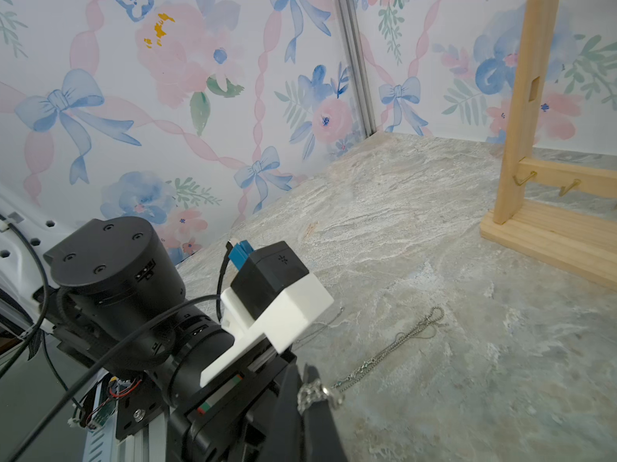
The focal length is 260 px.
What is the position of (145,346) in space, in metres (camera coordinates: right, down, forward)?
(-0.113, 0.075, 0.179)

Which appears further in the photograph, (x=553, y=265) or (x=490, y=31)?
(x=490, y=31)

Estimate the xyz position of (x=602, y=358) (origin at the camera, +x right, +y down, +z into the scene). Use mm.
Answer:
(268, 109, 240)

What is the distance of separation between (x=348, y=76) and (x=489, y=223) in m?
0.594

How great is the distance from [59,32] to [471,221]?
75.9cm

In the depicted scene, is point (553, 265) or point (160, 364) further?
point (553, 265)

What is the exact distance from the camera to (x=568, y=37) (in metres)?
0.404

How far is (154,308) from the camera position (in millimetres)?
167

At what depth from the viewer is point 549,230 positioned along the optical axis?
34.1cm

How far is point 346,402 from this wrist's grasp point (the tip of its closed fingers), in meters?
0.229

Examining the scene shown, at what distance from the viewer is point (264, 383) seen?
161 mm

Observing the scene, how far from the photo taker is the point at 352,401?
0.282 meters

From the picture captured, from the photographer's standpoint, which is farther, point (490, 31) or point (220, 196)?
point (220, 196)

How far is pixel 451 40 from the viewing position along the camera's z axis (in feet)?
1.762

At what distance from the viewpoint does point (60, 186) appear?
1.721ft

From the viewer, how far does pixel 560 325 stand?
0.270 m

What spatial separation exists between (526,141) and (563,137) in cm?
24.8

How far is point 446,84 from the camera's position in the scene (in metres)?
0.589

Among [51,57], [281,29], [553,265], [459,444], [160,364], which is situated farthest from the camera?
[281,29]

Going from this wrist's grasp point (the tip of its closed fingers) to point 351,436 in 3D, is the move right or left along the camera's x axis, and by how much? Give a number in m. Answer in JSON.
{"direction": "right", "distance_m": 0.043}

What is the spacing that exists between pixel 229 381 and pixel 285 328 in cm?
6.5

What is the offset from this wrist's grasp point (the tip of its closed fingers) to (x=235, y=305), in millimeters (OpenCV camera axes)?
(-39, -13, 44)

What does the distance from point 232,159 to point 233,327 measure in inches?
23.51

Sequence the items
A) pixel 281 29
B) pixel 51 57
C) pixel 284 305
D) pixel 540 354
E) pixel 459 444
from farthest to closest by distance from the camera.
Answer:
pixel 281 29, pixel 51 57, pixel 540 354, pixel 459 444, pixel 284 305

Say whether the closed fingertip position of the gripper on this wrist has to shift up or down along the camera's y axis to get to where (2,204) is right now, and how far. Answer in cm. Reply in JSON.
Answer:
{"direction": "up", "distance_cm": 7.0}

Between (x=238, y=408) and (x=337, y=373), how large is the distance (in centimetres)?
19.2

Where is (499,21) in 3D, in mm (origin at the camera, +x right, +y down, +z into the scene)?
(336, -343, 460)
